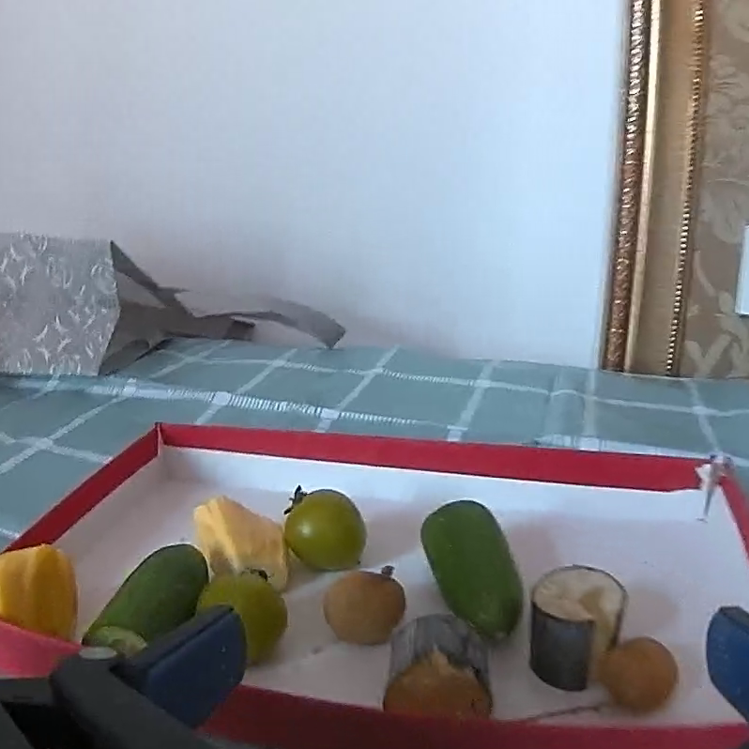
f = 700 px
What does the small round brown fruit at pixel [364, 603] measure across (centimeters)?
Approximately 3.2 cm
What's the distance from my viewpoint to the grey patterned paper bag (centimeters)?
Approximately 52.4 cm
